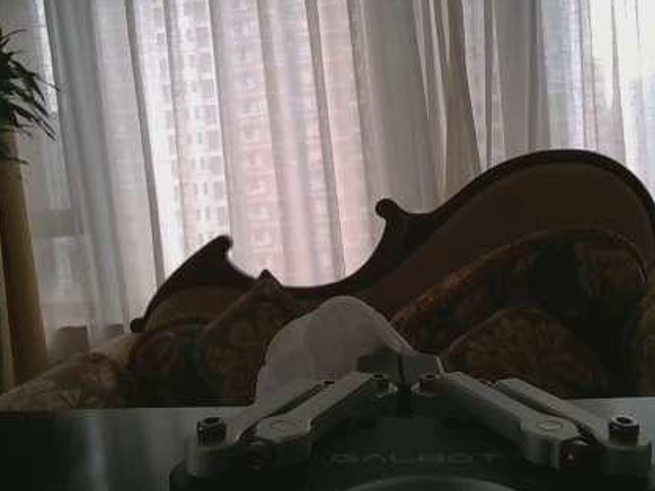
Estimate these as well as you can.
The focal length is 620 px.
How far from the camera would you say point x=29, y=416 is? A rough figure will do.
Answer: Estimated at 77 cm.
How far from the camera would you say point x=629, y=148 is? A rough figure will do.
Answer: Estimated at 228 cm.
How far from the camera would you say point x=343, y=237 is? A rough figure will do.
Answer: Estimated at 255 cm.
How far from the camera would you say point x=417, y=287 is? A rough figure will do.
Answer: Estimated at 182 cm.
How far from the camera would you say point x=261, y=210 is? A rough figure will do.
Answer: Estimated at 261 cm.
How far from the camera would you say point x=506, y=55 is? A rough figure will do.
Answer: Estimated at 234 cm.
